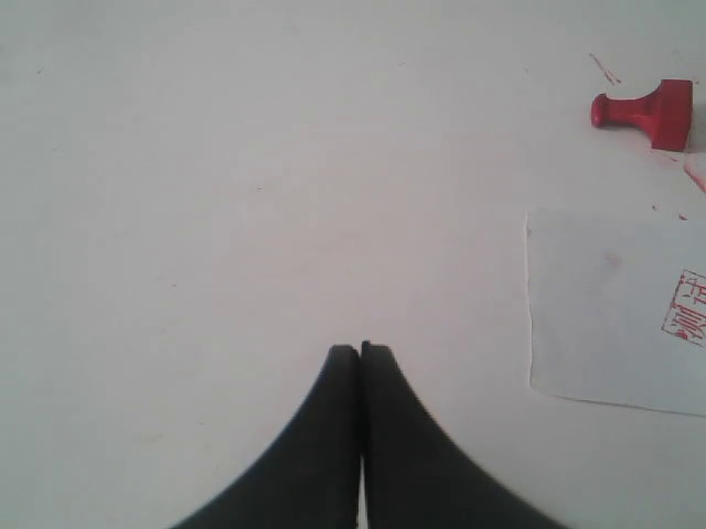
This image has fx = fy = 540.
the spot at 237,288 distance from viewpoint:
26.8 cm
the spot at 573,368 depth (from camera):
23.1 cm
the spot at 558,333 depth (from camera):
24.2 cm
